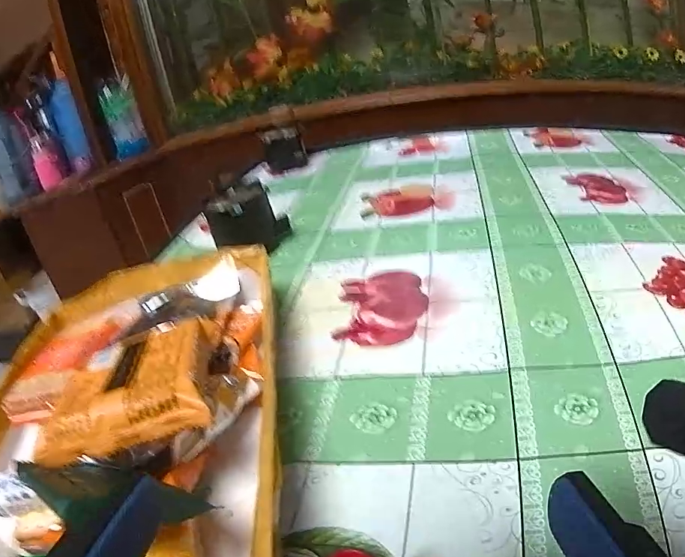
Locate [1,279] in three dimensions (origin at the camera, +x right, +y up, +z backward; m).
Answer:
(-1.545, 0.053, -1.673)

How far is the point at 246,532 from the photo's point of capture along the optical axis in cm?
17.3

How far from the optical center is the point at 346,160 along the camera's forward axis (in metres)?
0.634

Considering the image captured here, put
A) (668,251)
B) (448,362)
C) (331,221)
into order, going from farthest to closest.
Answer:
(331,221)
(668,251)
(448,362)

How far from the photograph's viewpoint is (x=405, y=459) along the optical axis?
196 mm

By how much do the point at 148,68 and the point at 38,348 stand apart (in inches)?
51.83

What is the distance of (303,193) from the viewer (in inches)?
21.61

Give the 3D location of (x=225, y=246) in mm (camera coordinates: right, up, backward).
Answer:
(-104, 30, -402)

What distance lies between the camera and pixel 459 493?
174 millimetres

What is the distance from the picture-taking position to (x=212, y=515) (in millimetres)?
183

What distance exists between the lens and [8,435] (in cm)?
22.9

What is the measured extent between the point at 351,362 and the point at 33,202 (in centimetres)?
156.2

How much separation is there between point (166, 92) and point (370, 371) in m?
1.443

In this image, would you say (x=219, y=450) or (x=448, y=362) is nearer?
(x=219, y=450)

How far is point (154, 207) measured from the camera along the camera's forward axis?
1455 mm

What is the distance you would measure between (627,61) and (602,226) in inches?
46.58

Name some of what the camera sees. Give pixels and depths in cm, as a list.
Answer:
- orange packet [136,390]: 16.6 cm

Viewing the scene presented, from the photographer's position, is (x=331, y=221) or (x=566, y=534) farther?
(x=331, y=221)
